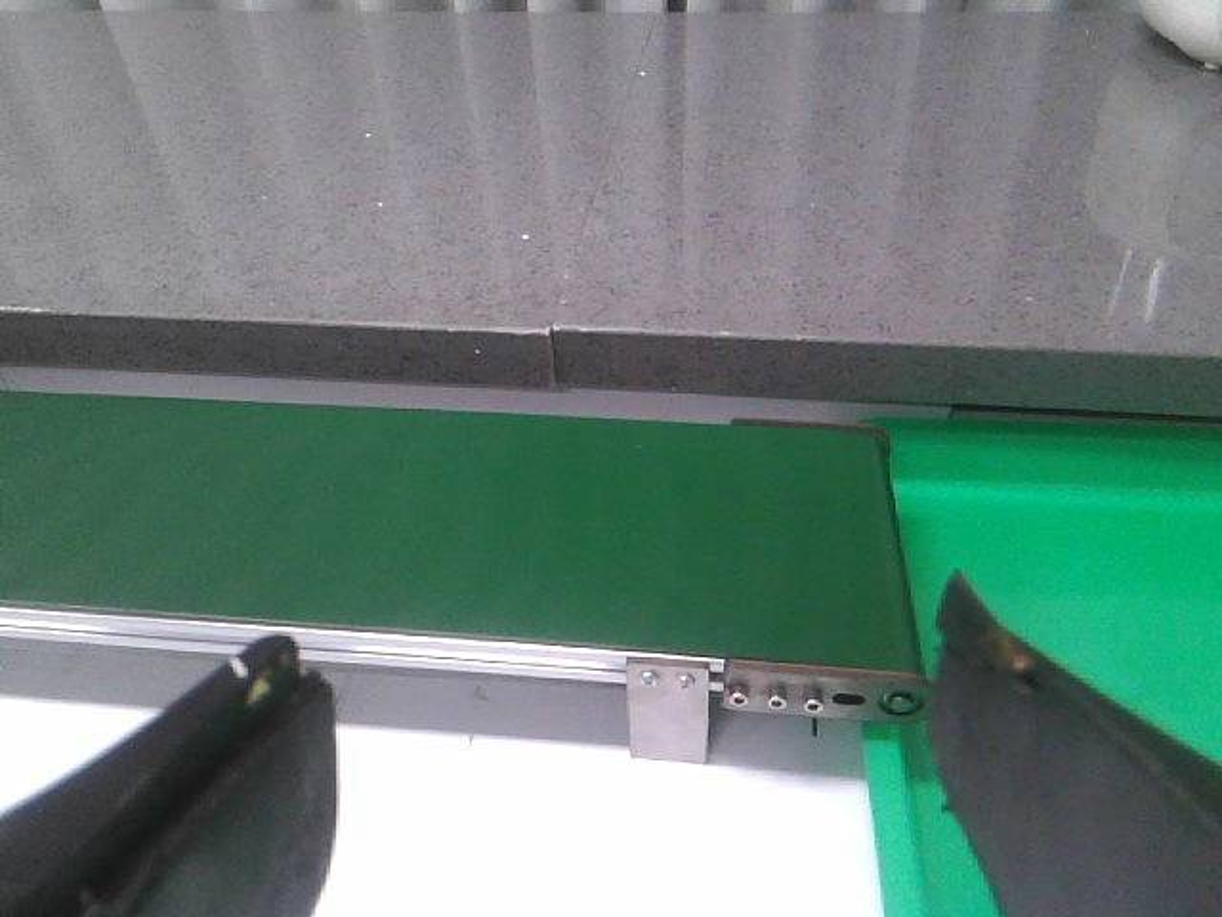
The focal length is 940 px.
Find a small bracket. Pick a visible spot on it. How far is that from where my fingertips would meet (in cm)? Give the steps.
Where the fingertips would meet: at (628, 694), depth ~ 11.7 cm
Small bracket: at (669, 688), depth ~ 38.3 cm
Ahead = object depth - fingertip depth = 38.3 - 11.7 = 26.6 cm
Right of the fingertips ~ 2.3 cm
Down from the fingertips ~ 7.1 cm
Total distance = sqrt(ahead**2 + right**2 + down**2) = sqrt(26.6**2 + 2.3**2 + 7.1**2) = 27.6 cm
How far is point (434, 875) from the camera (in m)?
0.383
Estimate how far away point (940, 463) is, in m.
0.545
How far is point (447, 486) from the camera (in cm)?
45.7
